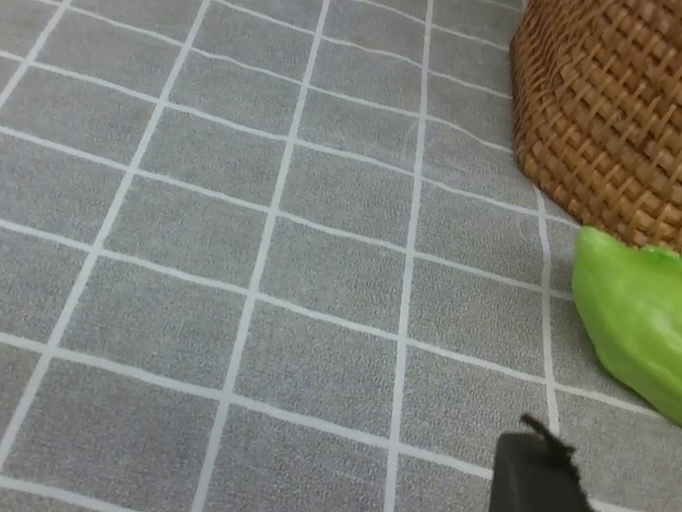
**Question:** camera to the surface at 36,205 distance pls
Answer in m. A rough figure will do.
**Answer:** around 0.26 m

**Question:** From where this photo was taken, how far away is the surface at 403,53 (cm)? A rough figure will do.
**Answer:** around 39 cm

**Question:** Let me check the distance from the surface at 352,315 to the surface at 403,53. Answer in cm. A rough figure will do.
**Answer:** around 16 cm

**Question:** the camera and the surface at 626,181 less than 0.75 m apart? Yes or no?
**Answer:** yes

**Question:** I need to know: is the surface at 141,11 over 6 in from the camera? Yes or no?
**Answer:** yes

